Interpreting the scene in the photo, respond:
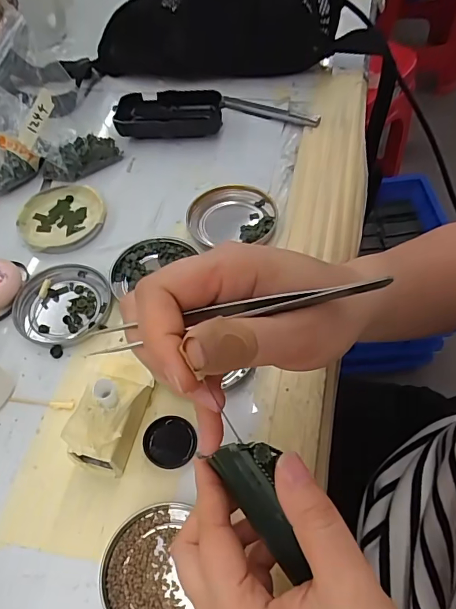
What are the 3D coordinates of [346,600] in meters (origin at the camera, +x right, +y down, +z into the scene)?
(0.045, 0.112, 0.153)

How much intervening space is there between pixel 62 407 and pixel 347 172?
13.31 inches

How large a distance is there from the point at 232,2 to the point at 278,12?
50 millimetres

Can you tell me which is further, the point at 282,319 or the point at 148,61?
the point at 148,61

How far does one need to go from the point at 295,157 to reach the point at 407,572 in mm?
382

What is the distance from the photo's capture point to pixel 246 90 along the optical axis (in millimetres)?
542

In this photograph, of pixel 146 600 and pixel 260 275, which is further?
pixel 146 600

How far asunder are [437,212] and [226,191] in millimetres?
919

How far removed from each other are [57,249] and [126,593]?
287 millimetres

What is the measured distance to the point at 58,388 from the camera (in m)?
0.31

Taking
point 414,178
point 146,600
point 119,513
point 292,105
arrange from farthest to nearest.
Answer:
1. point 414,178
2. point 292,105
3. point 119,513
4. point 146,600

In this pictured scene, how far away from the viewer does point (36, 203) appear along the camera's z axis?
426 mm

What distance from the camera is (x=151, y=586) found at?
0.764 ft

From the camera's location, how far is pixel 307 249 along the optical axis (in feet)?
1.28

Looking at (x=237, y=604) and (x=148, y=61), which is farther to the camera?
(x=148, y=61)

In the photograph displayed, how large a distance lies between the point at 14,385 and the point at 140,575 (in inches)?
6.62

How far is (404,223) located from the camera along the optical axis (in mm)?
1129

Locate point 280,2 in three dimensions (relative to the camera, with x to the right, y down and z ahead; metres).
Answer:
(0.051, -0.304, 0.510)

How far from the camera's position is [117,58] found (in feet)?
1.84

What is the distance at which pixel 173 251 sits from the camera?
38.8cm

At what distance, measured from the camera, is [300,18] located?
53.2 centimetres

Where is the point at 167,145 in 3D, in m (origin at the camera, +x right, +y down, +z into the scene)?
(-0.065, -0.162, 0.484)

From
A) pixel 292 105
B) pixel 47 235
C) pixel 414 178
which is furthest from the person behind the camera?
pixel 414 178
